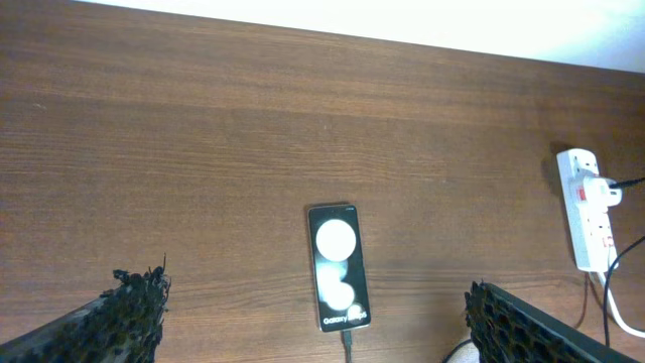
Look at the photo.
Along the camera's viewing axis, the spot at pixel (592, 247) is 0.531 m out.
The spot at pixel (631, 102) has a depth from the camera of 0.670 m.
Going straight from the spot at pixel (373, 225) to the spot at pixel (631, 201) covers 0.519 m.
